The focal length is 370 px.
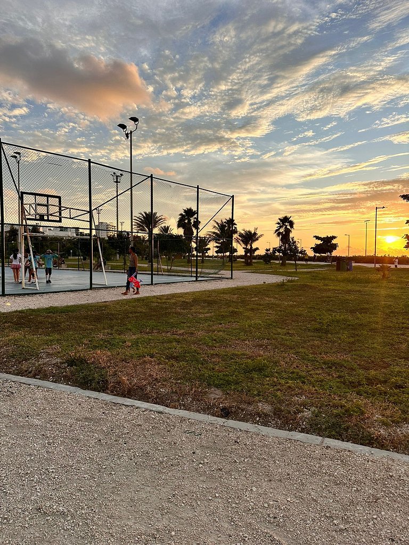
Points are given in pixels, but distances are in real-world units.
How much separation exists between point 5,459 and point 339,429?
275 centimetres

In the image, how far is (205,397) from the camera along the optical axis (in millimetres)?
4000

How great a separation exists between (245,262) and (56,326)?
1835 inches

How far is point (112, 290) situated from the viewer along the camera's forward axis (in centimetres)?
1468

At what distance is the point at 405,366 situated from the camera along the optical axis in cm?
504

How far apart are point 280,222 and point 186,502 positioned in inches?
2625

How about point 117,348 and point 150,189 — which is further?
point 150,189

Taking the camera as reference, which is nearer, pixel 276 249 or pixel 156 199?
pixel 156 199

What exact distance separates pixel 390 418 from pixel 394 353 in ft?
8.46

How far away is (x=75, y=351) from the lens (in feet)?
18.0

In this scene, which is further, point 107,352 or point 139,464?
point 107,352

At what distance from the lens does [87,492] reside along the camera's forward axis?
238 centimetres

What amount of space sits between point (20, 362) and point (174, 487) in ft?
12.1

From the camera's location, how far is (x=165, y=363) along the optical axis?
5035 mm

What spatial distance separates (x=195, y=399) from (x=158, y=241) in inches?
829

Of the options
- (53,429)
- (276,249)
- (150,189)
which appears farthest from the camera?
(276,249)

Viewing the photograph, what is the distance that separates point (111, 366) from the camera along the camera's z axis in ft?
16.0

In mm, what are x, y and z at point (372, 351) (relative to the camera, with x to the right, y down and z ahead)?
(2680, 1253, 5863)

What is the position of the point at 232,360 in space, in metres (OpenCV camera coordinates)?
(0.40, 1.24, 5.21)

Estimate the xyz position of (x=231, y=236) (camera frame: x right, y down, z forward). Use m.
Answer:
(1.50, -1.99, 20.06)

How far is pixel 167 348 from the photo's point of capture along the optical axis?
5762mm

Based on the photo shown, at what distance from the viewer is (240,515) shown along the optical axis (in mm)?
2152

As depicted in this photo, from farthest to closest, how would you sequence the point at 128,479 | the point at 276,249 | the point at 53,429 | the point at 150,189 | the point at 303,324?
the point at 276,249, the point at 150,189, the point at 303,324, the point at 53,429, the point at 128,479
